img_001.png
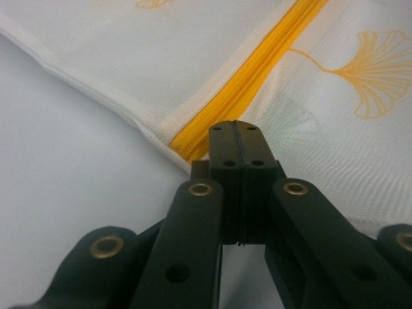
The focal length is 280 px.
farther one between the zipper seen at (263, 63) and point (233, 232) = The zipper seen at (263, 63).
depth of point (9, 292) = 9 centimeters.
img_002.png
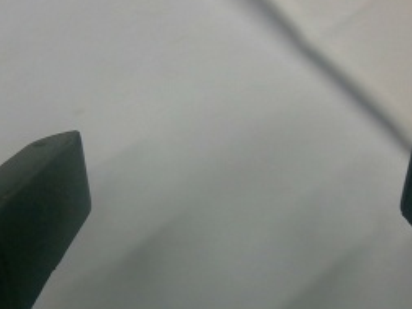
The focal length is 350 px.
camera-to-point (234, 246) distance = 11 centimeters.
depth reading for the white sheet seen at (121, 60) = 16 centimeters.
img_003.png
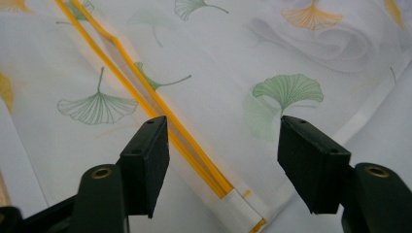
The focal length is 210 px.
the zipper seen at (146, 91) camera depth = 19 centimeters.
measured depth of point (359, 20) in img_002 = 17 centimeters.
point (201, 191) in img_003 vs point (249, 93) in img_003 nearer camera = Point (201, 191) in img_003.
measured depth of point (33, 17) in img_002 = 18 centimeters.
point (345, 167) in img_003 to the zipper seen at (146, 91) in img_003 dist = 16 centimeters.
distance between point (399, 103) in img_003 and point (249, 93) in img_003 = 16 centimeters.
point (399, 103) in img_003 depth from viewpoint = 22 centimeters.
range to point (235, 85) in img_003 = 21 centimeters.
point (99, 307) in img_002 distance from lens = 11 centimeters.
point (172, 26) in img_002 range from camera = 17 centimeters.
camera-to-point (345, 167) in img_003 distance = 7 centimeters.
